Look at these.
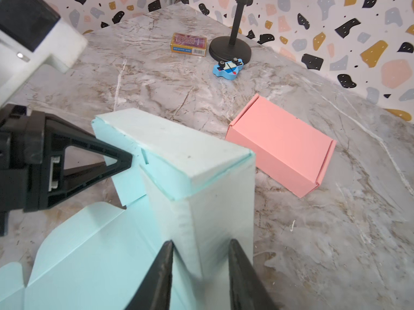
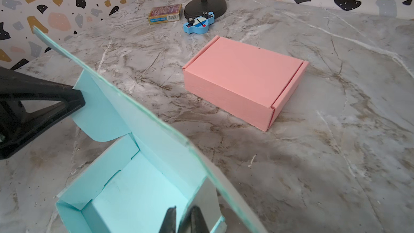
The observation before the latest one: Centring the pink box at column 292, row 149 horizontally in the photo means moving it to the left.
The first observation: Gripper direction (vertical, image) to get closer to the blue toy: up.
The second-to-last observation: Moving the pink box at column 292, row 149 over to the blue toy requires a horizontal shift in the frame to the left.
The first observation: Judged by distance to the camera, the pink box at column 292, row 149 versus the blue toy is closer.
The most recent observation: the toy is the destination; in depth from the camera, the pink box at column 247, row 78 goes farther
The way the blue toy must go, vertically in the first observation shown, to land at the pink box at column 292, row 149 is down.
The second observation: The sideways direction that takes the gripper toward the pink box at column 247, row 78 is right.
